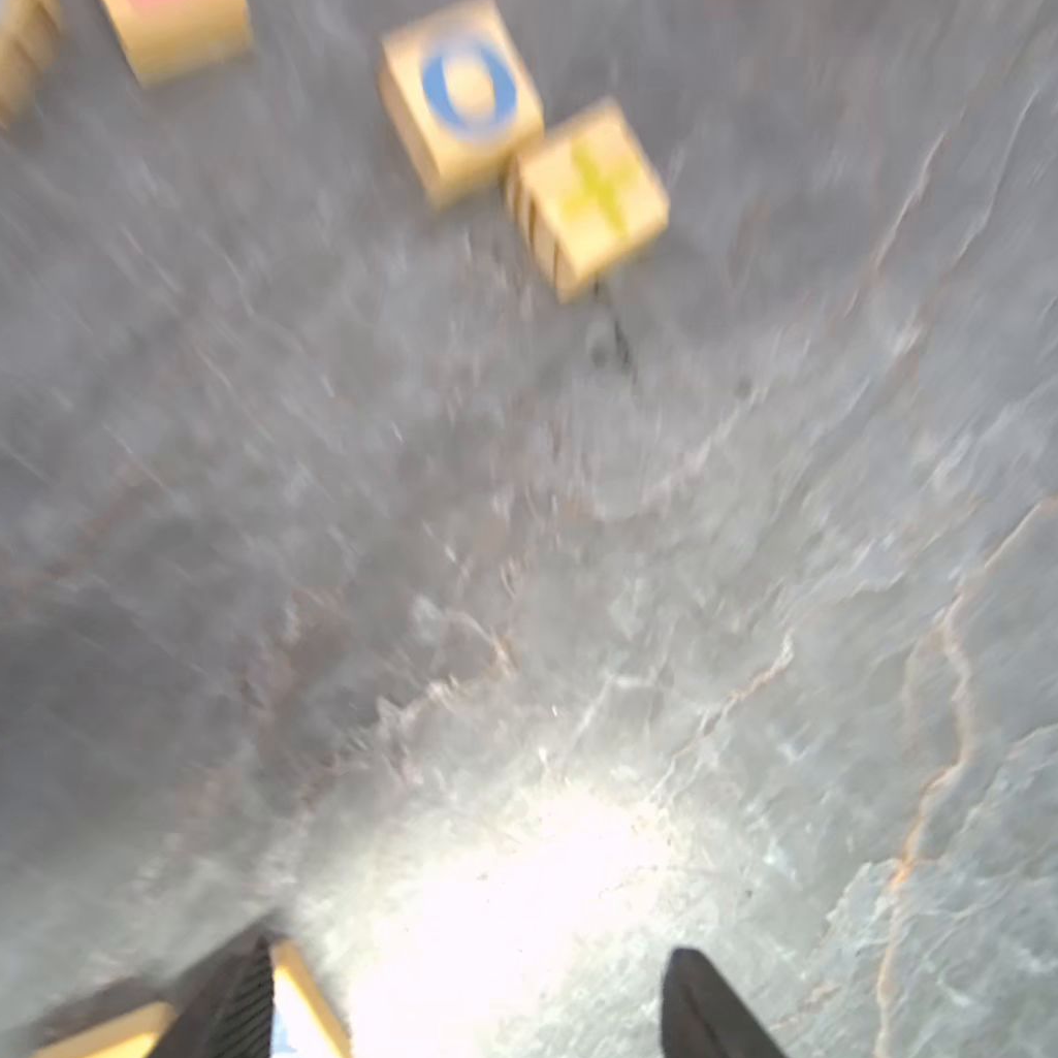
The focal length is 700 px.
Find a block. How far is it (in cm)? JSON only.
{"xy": [456, 91], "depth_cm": 16.4}
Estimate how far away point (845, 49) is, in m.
0.199
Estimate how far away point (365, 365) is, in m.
0.172
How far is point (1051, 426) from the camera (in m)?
0.205
